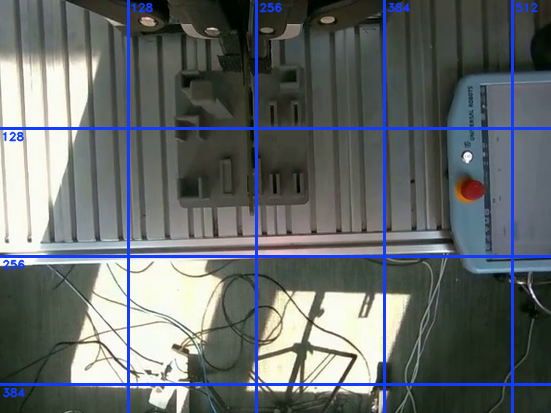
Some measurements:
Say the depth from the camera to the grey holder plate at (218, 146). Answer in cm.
58.2 centimeters
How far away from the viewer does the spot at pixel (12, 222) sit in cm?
60.9 centimeters
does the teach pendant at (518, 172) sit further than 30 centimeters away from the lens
yep
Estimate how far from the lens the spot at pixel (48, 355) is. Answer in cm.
150.9 centimeters
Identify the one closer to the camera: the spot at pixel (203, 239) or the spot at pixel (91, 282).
the spot at pixel (203, 239)
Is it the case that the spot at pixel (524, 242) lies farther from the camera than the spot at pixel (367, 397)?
nope
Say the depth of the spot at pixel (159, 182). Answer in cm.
59.6 centimeters
